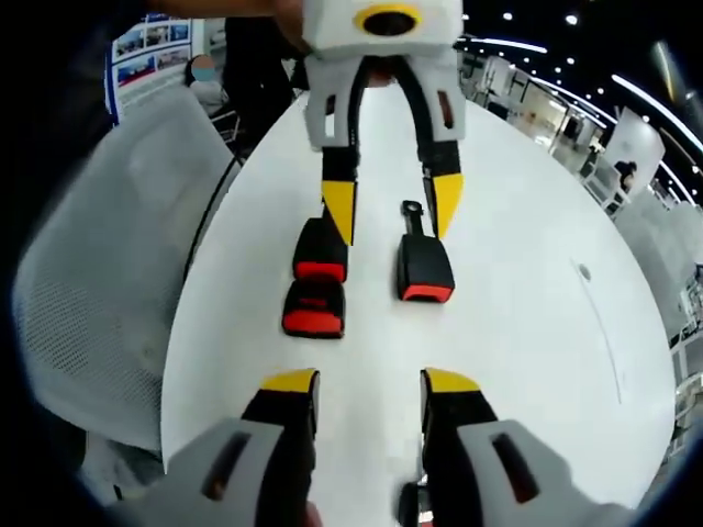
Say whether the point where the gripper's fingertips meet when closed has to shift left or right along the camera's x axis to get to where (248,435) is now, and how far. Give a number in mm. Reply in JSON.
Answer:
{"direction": "left", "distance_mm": 38}

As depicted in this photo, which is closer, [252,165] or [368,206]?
[368,206]

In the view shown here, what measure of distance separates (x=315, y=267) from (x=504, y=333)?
20.2 cm

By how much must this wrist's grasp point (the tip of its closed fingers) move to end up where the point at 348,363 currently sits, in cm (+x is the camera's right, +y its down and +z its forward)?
(-1.2, 1.6, 5.2)

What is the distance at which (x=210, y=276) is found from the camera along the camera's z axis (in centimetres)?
21.1

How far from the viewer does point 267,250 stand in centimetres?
23.8

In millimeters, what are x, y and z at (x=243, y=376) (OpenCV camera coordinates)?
(-95, 89, 160)

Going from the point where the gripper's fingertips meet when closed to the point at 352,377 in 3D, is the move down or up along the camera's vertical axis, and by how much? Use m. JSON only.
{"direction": "down", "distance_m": 0.025}

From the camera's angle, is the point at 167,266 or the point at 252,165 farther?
the point at 252,165

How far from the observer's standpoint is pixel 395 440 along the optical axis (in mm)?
142

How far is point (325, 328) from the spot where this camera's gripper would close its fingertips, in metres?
0.060

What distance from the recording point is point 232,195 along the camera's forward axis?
0.291 metres

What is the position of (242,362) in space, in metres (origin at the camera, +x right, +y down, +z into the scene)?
(-0.098, 0.080, 0.166)

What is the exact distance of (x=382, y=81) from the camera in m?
0.127

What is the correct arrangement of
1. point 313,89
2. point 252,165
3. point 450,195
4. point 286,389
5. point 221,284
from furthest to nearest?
1. point 252,165
2. point 221,284
3. point 450,195
4. point 313,89
5. point 286,389

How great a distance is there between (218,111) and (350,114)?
1.649 m

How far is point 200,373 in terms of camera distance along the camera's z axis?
152mm

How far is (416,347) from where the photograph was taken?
191 millimetres

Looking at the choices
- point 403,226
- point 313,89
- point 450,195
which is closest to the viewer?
point 313,89

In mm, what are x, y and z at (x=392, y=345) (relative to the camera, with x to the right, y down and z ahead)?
(29, 66, 191)

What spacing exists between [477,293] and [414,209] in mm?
133

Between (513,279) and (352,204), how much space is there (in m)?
0.231

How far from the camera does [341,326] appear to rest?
0.578ft

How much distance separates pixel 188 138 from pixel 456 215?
0.407m

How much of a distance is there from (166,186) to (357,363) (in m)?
0.302

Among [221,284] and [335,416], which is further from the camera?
[221,284]

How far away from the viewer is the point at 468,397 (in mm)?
74
